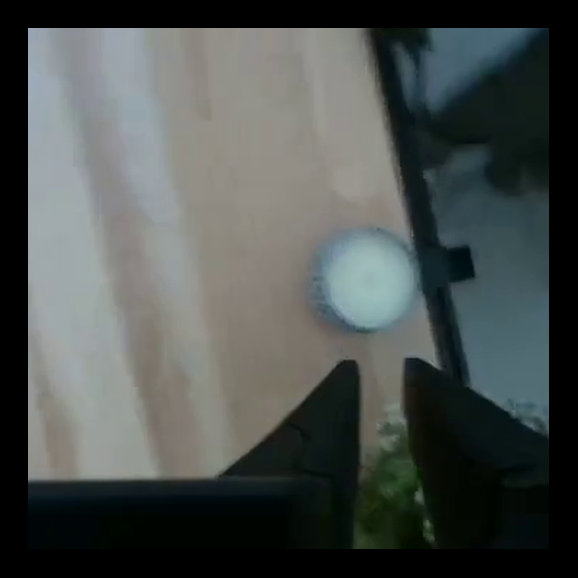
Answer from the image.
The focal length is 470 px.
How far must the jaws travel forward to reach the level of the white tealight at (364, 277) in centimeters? 17.5 cm
